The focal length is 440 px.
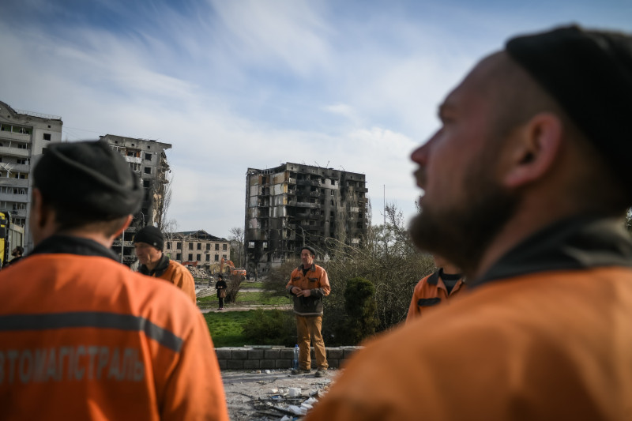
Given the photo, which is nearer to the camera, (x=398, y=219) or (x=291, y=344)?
(x=291, y=344)

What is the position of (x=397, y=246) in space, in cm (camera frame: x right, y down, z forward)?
(261, 113, 1418)

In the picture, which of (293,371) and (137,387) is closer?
(137,387)

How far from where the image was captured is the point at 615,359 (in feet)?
2.16

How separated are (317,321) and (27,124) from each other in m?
81.4

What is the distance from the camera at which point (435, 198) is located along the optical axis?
1.02 meters

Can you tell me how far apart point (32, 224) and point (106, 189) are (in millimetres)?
367

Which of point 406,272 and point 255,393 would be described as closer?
point 255,393

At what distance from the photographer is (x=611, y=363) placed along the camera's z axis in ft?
2.15

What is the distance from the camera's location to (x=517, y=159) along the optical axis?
89cm

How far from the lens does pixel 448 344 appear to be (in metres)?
0.67

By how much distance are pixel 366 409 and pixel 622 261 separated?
53 centimetres

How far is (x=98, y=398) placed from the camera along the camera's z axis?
64.2 inches

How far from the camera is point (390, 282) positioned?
13266 mm

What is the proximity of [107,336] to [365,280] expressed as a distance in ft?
33.5

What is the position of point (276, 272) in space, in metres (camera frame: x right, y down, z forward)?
(-2.31, 3.64, 26.28)

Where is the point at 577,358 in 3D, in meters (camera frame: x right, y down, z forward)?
(0.38, 0.21, 0.64)

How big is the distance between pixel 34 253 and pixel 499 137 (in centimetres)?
180

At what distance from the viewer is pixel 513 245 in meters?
0.85

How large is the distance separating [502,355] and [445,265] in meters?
4.83

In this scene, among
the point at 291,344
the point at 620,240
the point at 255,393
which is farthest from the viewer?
the point at 291,344

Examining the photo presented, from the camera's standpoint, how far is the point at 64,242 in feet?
5.88

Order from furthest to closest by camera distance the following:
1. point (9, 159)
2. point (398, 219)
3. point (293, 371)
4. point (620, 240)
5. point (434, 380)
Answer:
point (9, 159), point (398, 219), point (293, 371), point (620, 240), point (434, 380)
